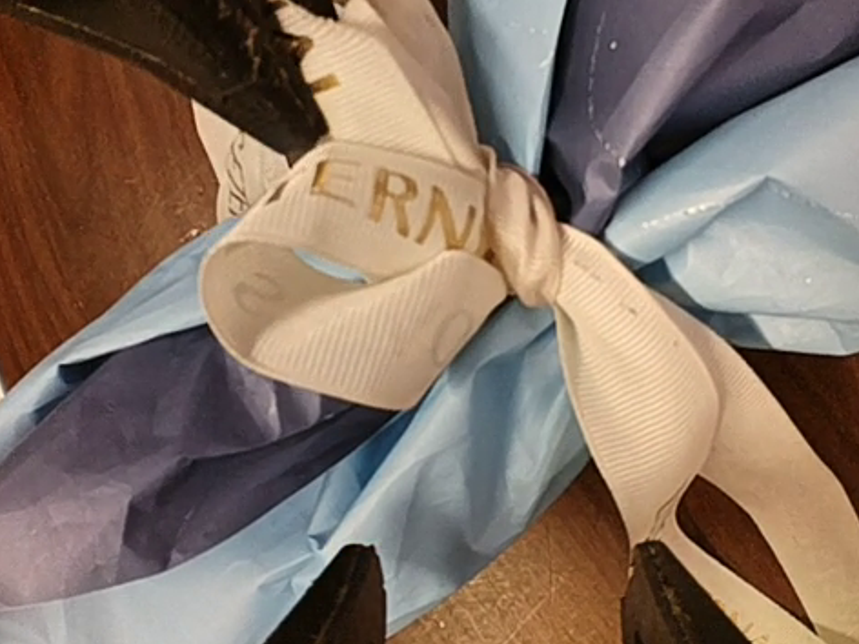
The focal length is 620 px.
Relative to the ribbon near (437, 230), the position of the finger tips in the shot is lower.
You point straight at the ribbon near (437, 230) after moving 1.0 cm left and 5.3 cm up.
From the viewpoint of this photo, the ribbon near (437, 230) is 9.0 cm away.
